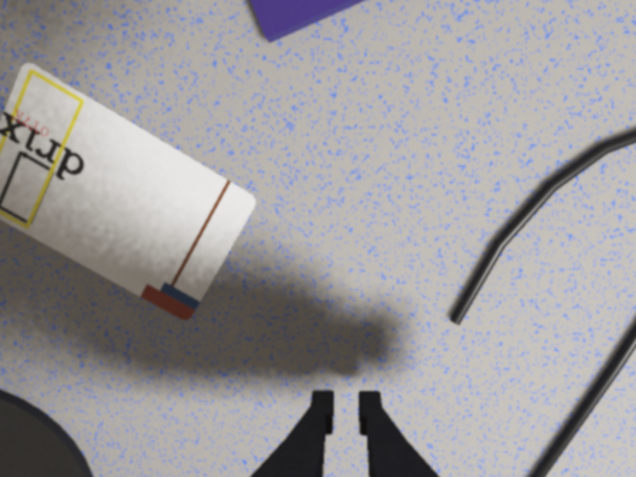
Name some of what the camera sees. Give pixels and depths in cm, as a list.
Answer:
- card (109, 194): 14.7 cm

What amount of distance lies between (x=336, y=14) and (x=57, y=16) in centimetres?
8.8

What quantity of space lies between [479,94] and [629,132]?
1.99 inches

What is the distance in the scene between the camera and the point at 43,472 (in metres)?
0.172

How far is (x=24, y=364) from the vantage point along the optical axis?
0.166 metres

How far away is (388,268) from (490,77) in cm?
7.0

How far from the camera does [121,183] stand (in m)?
0.146

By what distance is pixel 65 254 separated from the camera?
0.503 ft

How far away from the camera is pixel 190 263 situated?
5.94 inches

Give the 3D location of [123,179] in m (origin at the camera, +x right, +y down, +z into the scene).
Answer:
(-0.066, -0.020, 0.145)

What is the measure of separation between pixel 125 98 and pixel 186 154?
0.026 meters

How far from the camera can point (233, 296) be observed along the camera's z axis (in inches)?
6.05

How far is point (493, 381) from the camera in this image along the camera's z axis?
15.5 cm

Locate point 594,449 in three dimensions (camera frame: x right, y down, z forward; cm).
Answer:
(10.8, 8.2, 15.8)

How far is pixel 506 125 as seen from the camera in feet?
0.438
